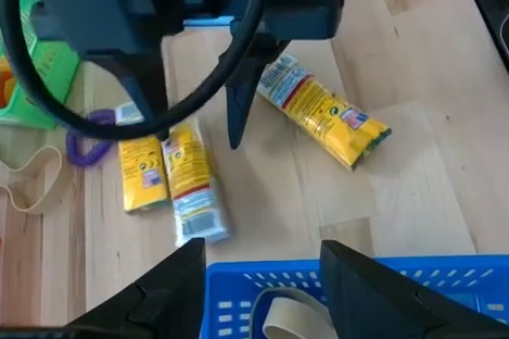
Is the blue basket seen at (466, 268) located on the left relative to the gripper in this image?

No.

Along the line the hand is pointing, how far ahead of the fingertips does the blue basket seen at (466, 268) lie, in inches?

About 1.4 inches.

